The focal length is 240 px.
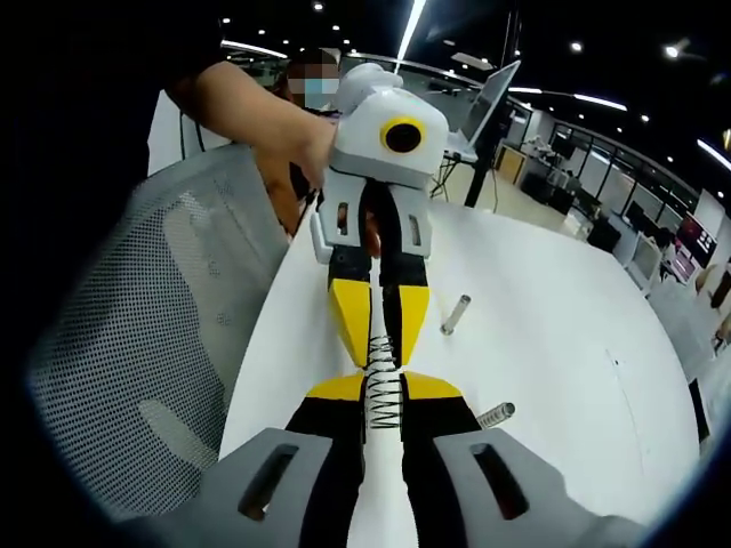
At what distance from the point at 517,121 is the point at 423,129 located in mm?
6398

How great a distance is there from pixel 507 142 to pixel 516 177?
126.9cm

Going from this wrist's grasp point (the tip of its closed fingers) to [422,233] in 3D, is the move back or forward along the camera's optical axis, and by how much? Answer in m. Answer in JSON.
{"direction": "forward", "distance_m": 0.039}

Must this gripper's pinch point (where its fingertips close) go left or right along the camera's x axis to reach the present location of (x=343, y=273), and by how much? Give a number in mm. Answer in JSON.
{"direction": "left", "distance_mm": 22}

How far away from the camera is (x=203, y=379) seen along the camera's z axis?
17.1cm

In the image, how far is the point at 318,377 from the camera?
206 millimetres

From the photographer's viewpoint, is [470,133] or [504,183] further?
[504,183]

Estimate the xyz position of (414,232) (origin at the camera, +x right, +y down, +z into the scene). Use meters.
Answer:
(0.027, -0.026, 0.166)

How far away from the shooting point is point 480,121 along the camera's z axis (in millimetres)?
399

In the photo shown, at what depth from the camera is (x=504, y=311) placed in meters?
0.320

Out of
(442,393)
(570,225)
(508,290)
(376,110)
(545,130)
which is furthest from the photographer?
(545,130)

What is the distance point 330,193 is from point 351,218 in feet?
0.077

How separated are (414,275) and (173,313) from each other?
0.206 metres

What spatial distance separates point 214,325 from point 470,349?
0.285 m

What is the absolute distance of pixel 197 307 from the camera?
0.187 metres

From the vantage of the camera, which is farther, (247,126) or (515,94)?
(515,94)

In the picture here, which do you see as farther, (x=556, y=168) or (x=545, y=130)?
(x=545, y=130)

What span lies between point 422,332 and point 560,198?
5.410m

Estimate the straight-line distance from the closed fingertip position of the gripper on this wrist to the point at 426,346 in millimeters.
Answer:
143

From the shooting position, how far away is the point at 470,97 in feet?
13.610

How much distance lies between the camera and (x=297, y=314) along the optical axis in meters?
0.259

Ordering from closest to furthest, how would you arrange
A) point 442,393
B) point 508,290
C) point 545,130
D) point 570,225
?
point 442,393 → point 508,290 → point 570,225 → point 545,130

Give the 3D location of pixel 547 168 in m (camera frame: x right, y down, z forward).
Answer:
(3.553, -2.081, 3.723)

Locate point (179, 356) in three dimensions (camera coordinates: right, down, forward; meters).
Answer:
(-0.172, 0.077, 0.151)

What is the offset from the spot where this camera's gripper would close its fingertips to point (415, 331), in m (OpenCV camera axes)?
(0.019, -0.026, 0.008)

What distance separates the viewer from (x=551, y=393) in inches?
8.46

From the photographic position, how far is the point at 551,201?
392.8 centimetres
